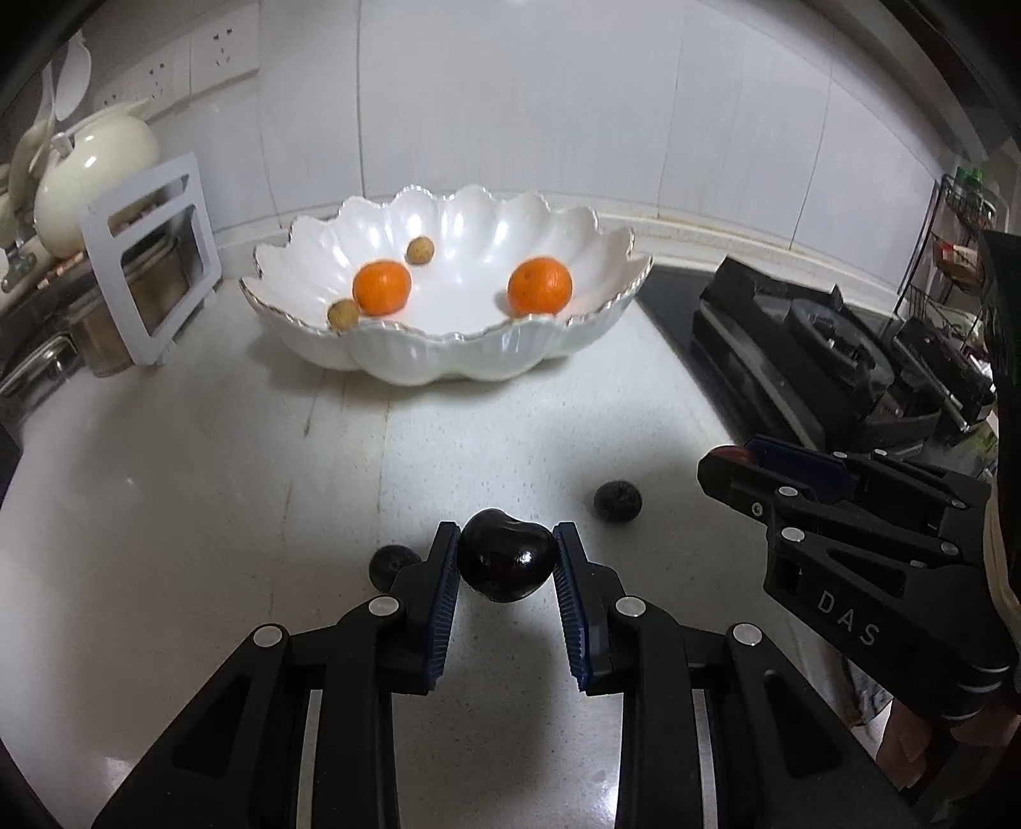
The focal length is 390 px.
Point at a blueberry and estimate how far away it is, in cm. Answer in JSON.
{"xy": [618, 499], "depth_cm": 17.2}
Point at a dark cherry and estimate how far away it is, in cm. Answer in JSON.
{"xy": [505, 557], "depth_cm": 10.2}
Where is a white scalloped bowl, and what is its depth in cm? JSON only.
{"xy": [391, 349], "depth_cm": 16.3}
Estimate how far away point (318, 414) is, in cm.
21.4
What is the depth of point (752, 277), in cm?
27.2
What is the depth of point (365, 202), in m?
0.311
